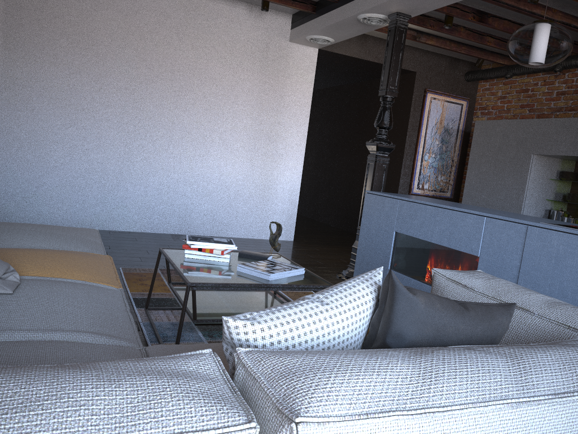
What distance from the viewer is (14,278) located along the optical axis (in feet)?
6.08

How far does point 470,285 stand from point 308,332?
1.04 m

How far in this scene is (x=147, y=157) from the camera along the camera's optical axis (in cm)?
556

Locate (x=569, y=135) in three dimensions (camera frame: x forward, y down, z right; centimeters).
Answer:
(511, -86, 286)

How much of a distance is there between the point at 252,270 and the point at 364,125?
19.0ft

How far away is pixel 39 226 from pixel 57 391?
9.11 feet

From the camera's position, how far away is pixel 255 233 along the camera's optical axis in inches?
245

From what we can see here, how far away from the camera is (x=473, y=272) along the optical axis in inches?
77.8

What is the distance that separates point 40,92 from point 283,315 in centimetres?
497

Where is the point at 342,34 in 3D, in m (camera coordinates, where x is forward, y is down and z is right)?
(5.36, -1.99, 0.58)

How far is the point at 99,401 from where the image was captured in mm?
654

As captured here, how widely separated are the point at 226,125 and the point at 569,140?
3681 millimetres

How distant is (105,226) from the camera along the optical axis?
551 centimetres

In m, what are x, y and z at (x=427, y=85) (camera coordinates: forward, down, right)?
(6.90, -1.86, 1.91)

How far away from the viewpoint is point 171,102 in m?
5.58

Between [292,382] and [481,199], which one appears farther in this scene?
[481,199]

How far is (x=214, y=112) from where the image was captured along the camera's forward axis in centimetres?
578

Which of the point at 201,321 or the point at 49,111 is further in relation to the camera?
the point at 49,111

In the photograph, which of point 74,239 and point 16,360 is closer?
point 16,360

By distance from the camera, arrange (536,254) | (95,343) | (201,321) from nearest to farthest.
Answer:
(95,343), (201,321), (536,254)

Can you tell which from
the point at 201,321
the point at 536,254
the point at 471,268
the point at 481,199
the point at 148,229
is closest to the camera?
the point at 201,321

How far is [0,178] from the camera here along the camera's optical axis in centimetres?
503

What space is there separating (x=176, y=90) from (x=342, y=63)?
8.06ft
